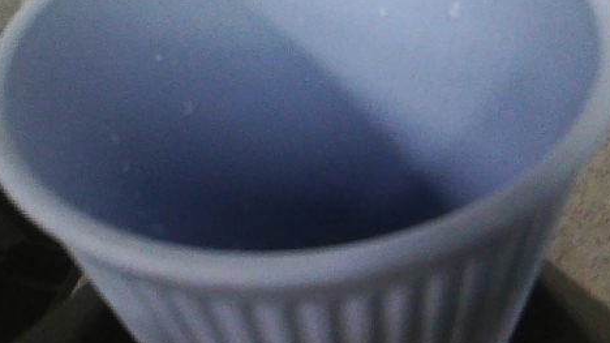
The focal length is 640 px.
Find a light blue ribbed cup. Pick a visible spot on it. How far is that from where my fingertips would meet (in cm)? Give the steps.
Where the fingertips would meet: at (334, 302), depth ≈ 11.7 cm
Light blue ribbed cup: at (304, 119), depth ≈ 13.4 cm
Forward = object depth − fingertip depth = 13.4 − 11.7 = 1.7 cm
Right of the fingertips ≈ -0.6 cm
Down from the fingertips ≈ -3.4 cm
Total distance = √(forward² + right² + down²) = √(1.7² + (-0.6)² + (-3.4)²) = 3.8 cm
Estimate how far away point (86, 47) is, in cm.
10.1
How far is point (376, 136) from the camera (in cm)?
13.6
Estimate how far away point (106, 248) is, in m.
0.061
